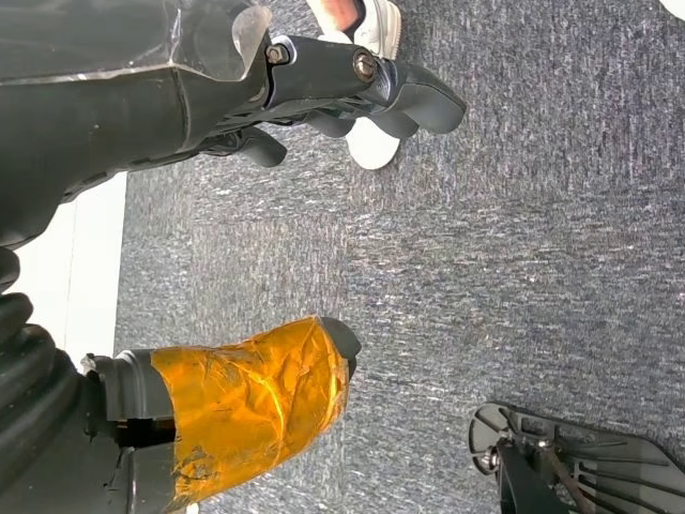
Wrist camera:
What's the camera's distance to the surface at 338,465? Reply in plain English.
83.7 cm.
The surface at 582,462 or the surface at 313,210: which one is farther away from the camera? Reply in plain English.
The more distant is the surface at 313,210.
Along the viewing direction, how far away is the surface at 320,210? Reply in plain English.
About 90.3 cm from the camera.
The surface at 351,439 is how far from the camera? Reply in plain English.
It's roughly 82.3 cm from the lens.
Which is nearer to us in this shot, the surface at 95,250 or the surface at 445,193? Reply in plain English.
The nearer one is the surface at 445,193.
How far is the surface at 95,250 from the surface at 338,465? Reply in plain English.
That's roughly 108.6 cm.
